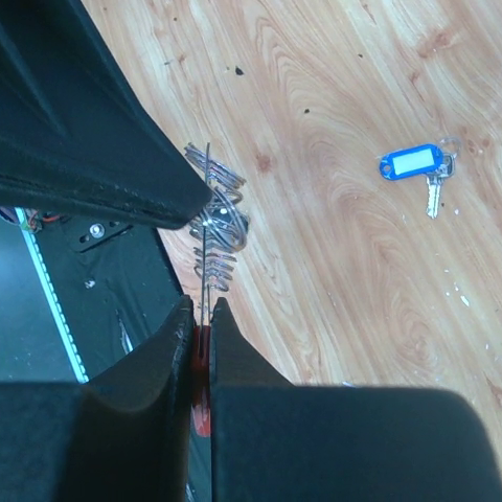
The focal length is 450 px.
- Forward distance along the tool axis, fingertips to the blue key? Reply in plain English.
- The approach depth from the fingertips to the blue key is about 8.1 in.
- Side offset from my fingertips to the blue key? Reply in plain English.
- The lateral move that lines the hand up with the blue key is 6.3 in to the right.
